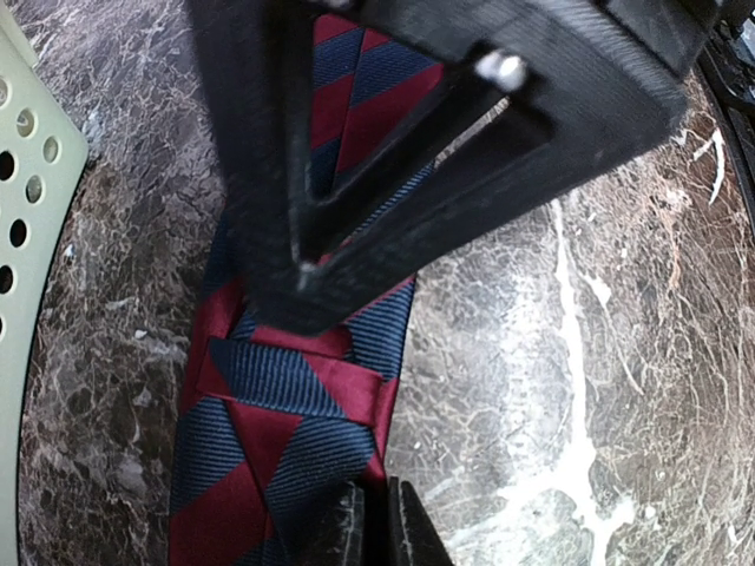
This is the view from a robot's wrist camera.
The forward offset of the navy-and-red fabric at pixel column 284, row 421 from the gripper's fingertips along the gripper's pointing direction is 1 centimetre.
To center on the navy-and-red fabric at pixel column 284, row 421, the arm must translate left.
